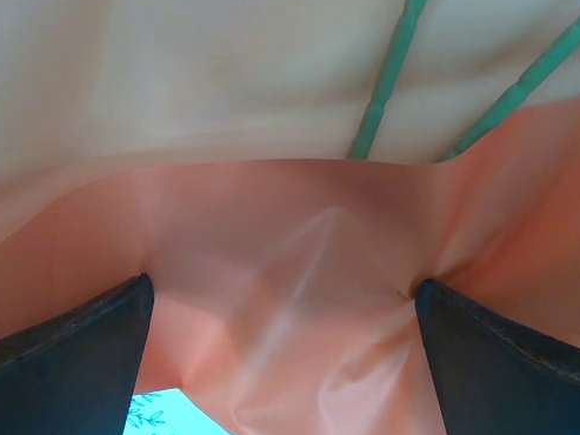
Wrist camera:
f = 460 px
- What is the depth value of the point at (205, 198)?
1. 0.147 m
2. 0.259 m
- 1.
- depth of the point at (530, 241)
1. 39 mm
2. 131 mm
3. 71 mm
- 2.
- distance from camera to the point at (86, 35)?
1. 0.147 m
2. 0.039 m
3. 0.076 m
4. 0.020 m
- 1.
